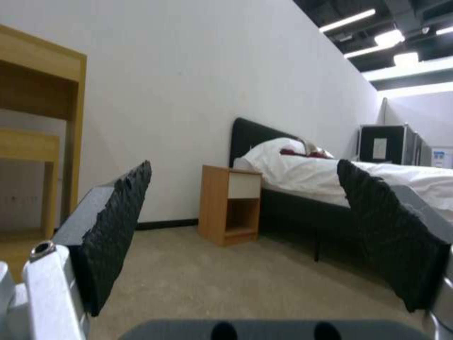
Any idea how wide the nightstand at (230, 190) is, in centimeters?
Approx. 48.9 centimeters

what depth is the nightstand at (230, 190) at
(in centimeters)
Approx. 170.7 centimeters

